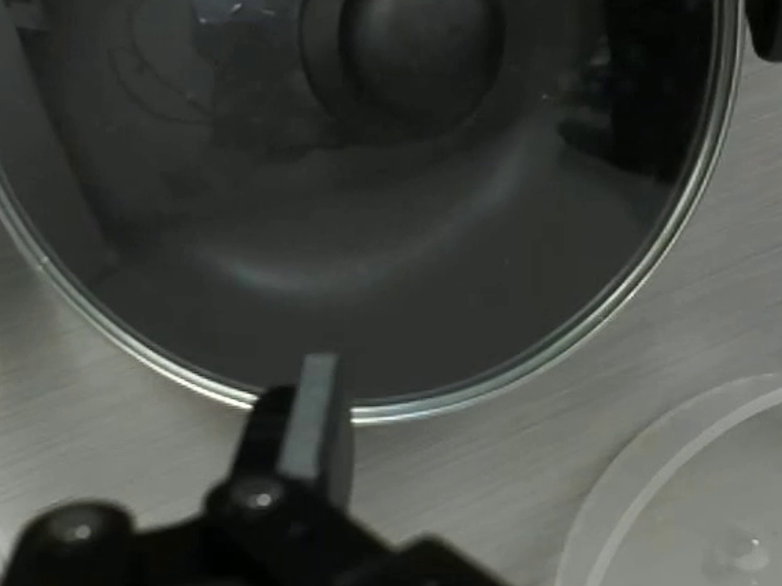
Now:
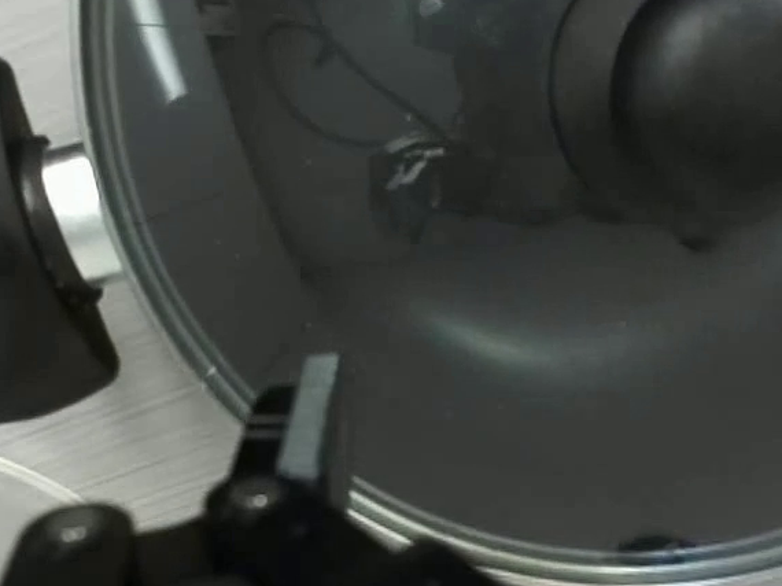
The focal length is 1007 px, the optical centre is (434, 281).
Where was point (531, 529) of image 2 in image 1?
hidden
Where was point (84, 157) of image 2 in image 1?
out of view
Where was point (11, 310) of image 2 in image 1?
out of view
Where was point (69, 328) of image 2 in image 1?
out of view
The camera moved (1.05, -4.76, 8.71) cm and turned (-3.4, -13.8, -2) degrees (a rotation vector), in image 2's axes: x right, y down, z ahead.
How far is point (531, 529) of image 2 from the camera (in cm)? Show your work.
Same point in image 1: hidden, so can't triangulate
Estimated depth ~ 24.7 cm
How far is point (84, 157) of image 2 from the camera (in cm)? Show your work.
Same point in image 1: out of view, so can't triangulate
Estimated depth ~ 22.6 cm
